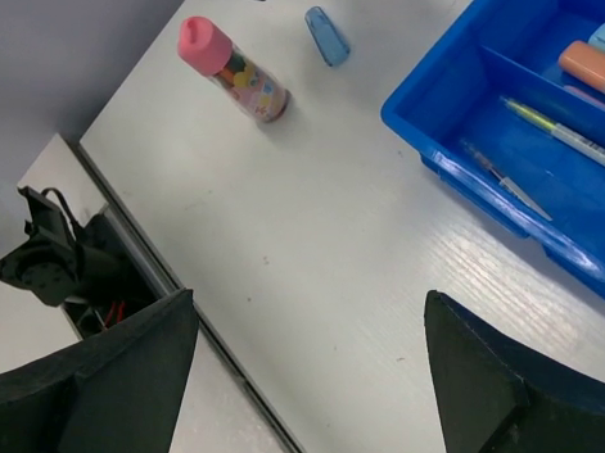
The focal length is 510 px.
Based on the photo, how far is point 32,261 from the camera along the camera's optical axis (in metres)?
0.461

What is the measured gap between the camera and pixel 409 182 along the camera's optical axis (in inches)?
16.89

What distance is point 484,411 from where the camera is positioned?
0.088 metres

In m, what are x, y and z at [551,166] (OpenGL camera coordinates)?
(0.185, 0.045, -0.365)

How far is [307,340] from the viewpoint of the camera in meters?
0.432

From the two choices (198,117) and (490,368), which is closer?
(490,368)

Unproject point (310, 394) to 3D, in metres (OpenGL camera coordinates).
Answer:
(0.007, -0.140, -0.415)

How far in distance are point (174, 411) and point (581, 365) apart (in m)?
0.291

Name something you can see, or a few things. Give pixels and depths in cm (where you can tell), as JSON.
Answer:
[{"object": "yellow pen", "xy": [586, 148], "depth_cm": 34.7}, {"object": "cable mount", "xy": [48, 261]}, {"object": "grey pen", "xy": [510, 185]}, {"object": "rail", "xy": [152, 241], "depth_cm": 57.7}]

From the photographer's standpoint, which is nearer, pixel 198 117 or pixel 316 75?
pixel 316 75

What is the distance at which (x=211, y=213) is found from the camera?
54.2 centimetres

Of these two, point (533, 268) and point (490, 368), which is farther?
point (533, 268)

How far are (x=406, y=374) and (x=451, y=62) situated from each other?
23.4 centimetres

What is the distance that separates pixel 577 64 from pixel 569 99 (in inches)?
2.19

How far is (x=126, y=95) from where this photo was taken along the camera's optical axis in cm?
69.9

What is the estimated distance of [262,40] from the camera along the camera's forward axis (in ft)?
1.926

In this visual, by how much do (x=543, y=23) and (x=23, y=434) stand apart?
446 mm

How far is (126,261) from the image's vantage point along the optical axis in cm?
56.6
